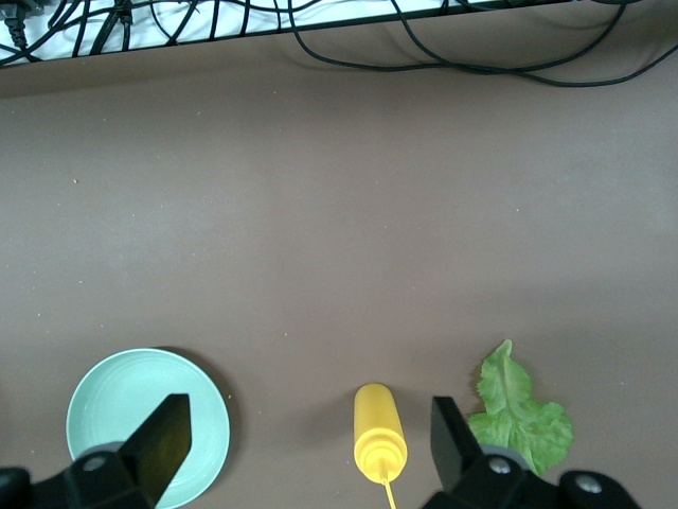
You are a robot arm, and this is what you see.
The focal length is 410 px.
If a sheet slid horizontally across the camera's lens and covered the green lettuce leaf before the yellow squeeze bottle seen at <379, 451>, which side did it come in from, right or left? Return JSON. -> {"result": "right"}
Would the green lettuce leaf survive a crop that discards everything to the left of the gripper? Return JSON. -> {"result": "yes"}
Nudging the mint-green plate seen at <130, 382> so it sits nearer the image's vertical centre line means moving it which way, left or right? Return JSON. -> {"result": "right"}
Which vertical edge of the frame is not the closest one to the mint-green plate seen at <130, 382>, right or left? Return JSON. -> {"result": "right"}
